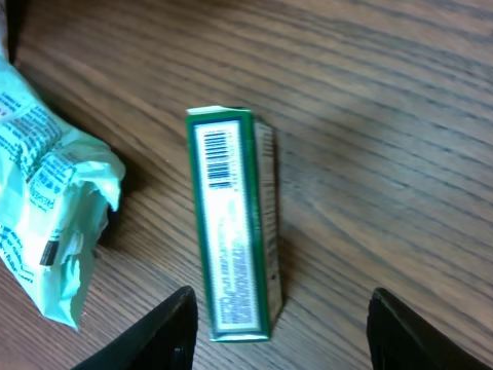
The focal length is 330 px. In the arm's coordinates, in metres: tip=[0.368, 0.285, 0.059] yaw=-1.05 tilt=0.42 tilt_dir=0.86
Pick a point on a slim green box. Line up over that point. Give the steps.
Slim green box: pixel (229, 139)
Going straight down, the gripper lands at: (300, 252)
Gap right in the image ≈ -0.026 m
Gap up in the image ≈ 0.052 m
Image right, in the arm's axes = (cos(yaw), sin(yaw)) = (cos(-1.05), sin(-1.05)) = (0.498, -0.867)
Image up, in the arm's axes = (-sin(yaw), cos(yaw)) = (0.867, 0.498)
Move = gap right * image right + gap up * image up = -0.026 * (0.498, -0.867) + 0.052 * (0.867, 0.498) = (0.032, 0.048) m
Target = tip + move = (0.368, 0.285) + (0.032, 0.048) = (0.400, 0.333) m
Distance to move = sqrt(0.032^2 + 0.048^2) = 0.058 m
Already lined up (within 0.02 m)? 0.058 >= 0.02, so no
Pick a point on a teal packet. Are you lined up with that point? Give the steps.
Teal packet: pixel (40, 173)
Going straight down, the gripper lands at: (300, 252)
Gap right in the image ≈ -0.103 m
Gap up in the image ≈ 0.038 m
Image right, in the arm's axes = (cos(yaw), sin(yaw)) = (cos(-1.05), sin(-1.05)) = (0.498, -0.867)
Image up, in the arm's axes = (-sin(yaw), cos(yaw)) = (0.867, 0.498)
Move = gap right * image right + gap up * image up = -0.103 * (0.498, -0.867) + 0.038 * (0.867, 0.498) = (-0.018, 0.108) m
Target = tip + move = (0.368, 0.285) + (-0.018, 0.108) = (0.350, 0.393) m
Distance to move = sqrt((-0.018)^2 + 0.108^2) = 0.109 m
Lined up (within 0.02 m)? 0.109 >= 0.02, so no
